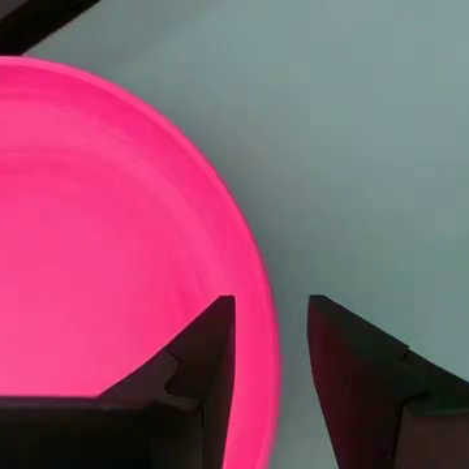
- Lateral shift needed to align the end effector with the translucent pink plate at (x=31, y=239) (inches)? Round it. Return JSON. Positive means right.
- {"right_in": -3}
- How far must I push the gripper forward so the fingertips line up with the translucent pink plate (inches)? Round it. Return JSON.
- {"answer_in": 2}
